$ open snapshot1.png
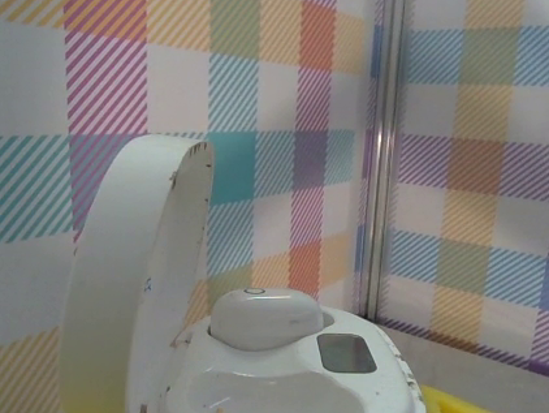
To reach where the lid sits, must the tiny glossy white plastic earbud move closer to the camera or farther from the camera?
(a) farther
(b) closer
(b)
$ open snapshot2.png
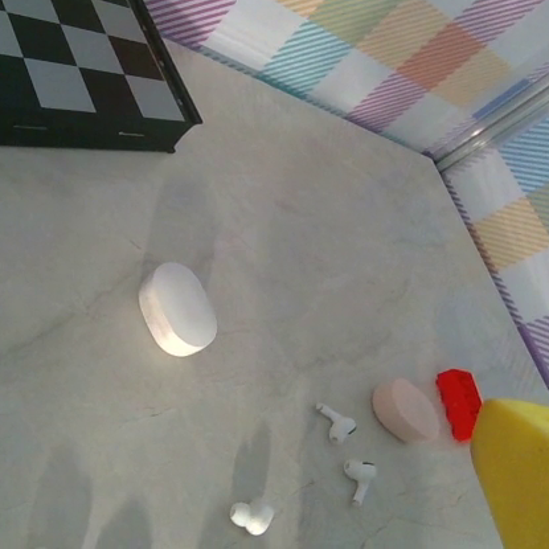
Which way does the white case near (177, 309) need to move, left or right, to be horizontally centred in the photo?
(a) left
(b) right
(b)
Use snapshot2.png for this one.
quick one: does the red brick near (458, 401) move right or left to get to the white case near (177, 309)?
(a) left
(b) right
(a)
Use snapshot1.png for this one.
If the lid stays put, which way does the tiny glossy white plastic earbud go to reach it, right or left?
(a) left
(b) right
(a)
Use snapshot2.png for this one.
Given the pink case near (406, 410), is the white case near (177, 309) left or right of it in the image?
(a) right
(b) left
(b)
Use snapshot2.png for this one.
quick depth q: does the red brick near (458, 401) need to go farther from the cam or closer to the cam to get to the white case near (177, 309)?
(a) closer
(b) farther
(a)
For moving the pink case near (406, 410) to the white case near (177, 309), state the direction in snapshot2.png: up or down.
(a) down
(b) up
(b)
